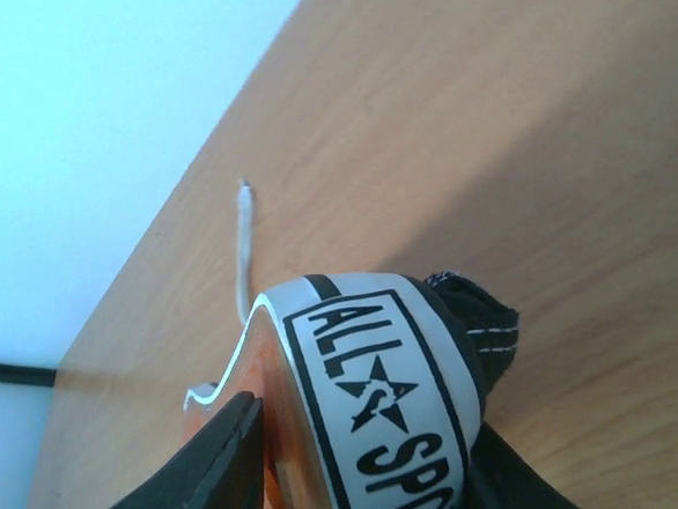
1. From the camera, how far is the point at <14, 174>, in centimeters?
52.2 cm
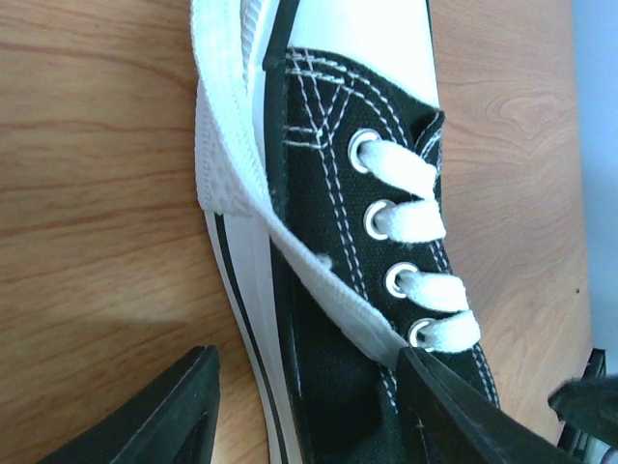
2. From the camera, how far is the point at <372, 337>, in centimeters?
8.6 cm
